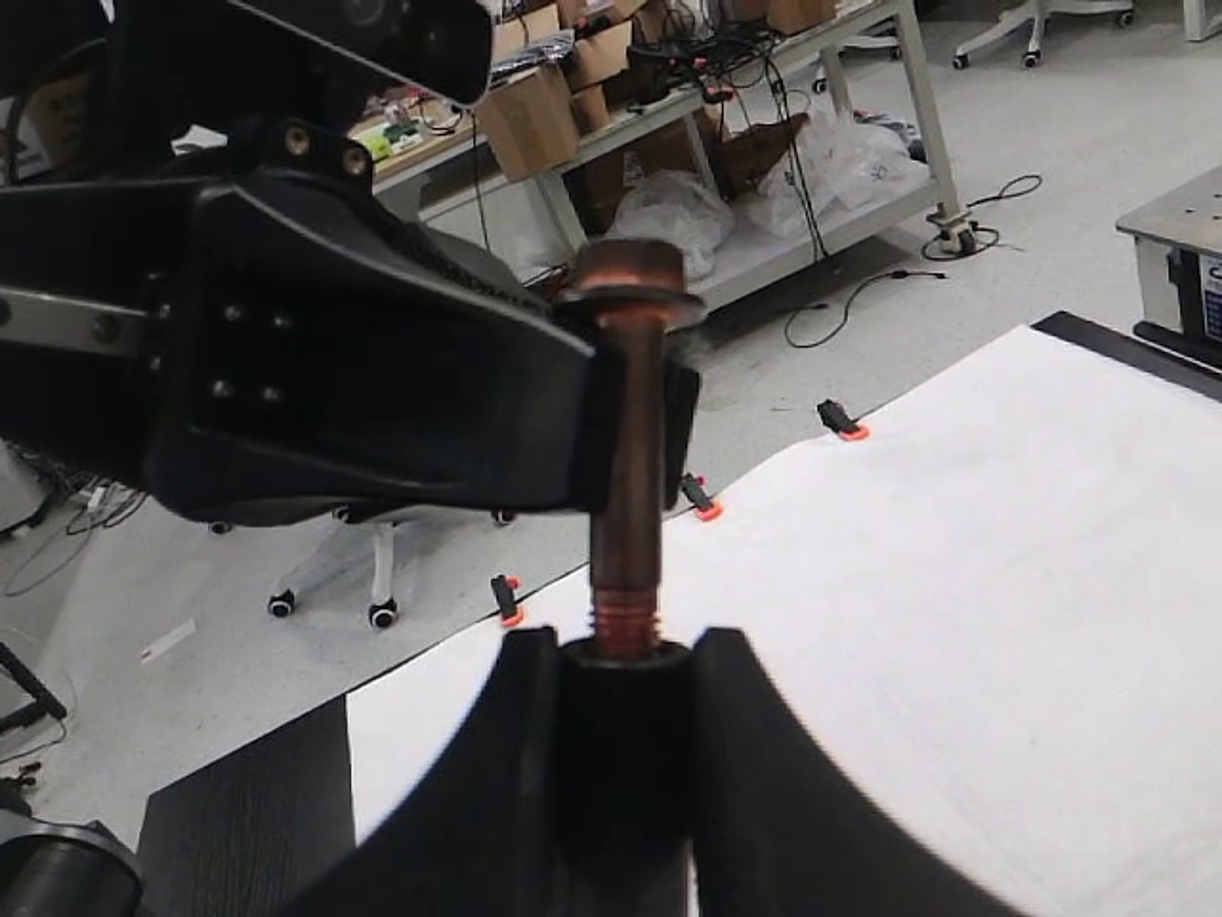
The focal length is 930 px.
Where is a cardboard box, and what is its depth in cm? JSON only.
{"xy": [527, 125], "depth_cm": 219.0}
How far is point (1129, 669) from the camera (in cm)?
46.8
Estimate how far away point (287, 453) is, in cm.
13.0
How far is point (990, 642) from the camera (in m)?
0.52
